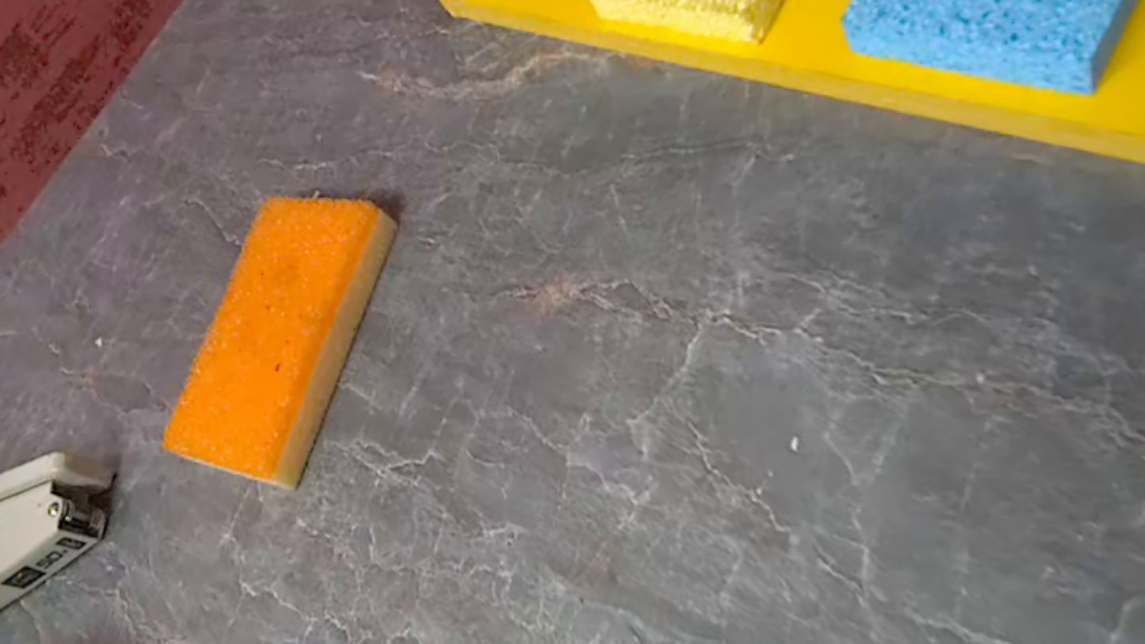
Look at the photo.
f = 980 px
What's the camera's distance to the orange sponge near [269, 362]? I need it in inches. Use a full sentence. The orange sponge near [269, 362] is at a depth of 16.0 inches.
